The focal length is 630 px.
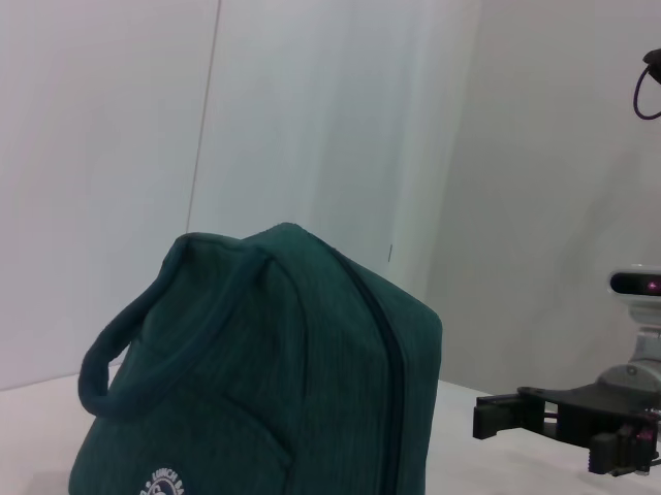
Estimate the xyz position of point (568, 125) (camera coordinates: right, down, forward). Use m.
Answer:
(0.564, -0.290, 1.466)

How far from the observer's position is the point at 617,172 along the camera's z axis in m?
1.44

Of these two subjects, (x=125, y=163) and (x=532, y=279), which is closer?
(x=125, y=163)

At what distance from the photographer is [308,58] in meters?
0.89

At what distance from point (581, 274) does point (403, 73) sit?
2.125 feet

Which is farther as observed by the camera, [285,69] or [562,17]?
[562,17]

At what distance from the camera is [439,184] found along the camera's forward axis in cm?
150.3

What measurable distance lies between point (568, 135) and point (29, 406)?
1299mm

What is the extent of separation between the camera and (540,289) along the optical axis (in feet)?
4.87

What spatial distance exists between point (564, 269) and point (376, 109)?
0.65 m

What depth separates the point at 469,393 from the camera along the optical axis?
0.81 m

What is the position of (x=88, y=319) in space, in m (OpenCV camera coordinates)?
(-0.236, 0.069, 0.634)

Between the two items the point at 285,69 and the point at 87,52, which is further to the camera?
the point at 285,69

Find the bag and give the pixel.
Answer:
(270, 383)

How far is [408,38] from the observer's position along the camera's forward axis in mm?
1179

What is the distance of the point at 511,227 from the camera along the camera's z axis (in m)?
1.50

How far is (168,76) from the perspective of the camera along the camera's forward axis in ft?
2.17

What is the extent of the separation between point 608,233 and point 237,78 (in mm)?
1026
